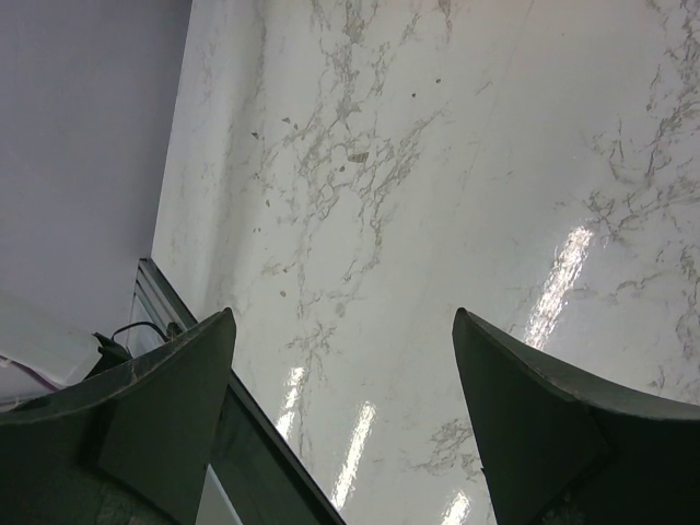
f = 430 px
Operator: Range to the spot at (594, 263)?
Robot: 22.9 cm
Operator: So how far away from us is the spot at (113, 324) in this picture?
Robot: 84.6 cm
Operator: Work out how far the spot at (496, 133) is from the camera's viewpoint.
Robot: 27.4 cm
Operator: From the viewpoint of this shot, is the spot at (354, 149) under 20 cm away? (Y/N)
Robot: N
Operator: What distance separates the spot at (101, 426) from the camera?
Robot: 7.0 cm
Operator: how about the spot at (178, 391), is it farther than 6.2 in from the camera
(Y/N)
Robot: N
